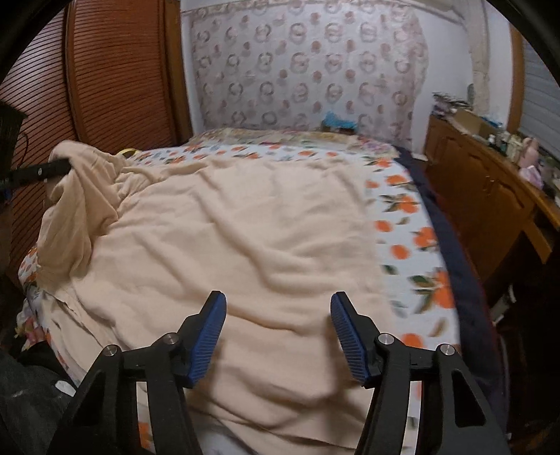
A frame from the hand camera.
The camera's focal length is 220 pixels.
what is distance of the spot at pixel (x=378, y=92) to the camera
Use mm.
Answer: 1615mm
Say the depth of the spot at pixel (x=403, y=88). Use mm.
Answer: 1507mm
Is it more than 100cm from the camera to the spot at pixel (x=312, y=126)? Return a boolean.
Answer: True
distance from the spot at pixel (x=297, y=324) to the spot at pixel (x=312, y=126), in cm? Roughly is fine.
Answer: 215cm
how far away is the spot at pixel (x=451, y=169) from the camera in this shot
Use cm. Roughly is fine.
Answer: 132cm
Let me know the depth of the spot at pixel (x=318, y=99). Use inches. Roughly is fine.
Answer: 72in
